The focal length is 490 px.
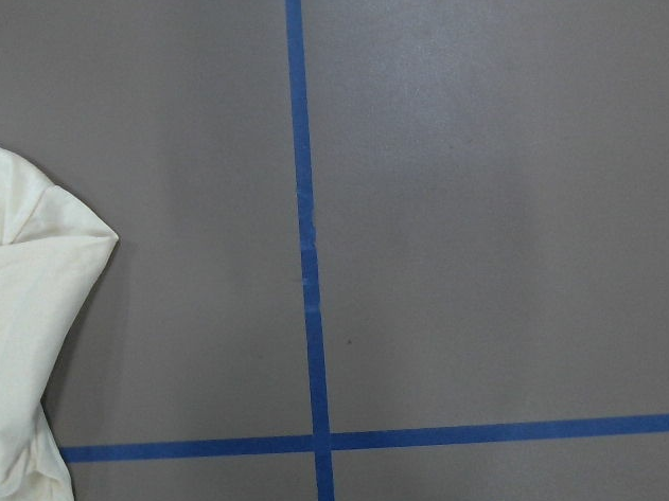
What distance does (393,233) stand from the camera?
29.2cm

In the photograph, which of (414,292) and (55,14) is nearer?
(414,292)

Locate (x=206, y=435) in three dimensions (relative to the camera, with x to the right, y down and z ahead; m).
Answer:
(-0.077, 0.112, 0.296)

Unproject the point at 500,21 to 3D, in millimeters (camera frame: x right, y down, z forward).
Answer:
(100, -137, 292)

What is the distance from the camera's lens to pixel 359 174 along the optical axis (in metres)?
0.296

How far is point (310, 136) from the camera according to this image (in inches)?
11.81

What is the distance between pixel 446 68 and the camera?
294 millimetres

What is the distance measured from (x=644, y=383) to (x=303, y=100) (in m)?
0.257

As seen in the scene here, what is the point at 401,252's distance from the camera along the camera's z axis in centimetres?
29.1

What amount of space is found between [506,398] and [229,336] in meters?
0.166

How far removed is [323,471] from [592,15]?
1.024ft

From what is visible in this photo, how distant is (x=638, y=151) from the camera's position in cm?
28.1

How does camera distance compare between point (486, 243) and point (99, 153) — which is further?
point (99, 153)

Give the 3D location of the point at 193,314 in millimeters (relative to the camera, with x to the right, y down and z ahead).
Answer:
(-86, 39, 301)

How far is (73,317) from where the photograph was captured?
0.296m

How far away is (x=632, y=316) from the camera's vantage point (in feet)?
0.907

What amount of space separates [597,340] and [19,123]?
1.256 ft

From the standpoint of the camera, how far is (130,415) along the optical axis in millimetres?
301

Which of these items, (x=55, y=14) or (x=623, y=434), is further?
(x=55, y=14)

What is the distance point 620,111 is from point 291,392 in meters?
0.254

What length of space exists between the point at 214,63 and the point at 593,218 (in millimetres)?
247
